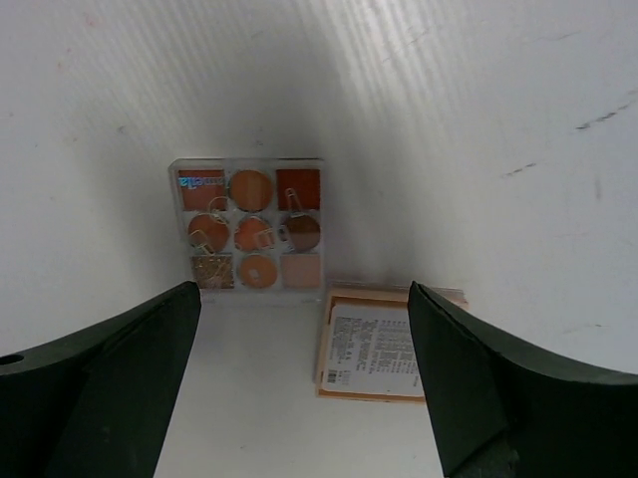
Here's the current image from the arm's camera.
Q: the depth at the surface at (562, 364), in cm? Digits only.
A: 7.2
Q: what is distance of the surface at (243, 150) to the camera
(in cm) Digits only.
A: 16.6
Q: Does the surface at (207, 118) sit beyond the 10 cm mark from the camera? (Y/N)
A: Y.
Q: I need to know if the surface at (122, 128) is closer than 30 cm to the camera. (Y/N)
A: Y.
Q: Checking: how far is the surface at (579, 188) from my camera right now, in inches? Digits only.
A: 6.9
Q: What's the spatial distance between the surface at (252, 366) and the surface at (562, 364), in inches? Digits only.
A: 7.0
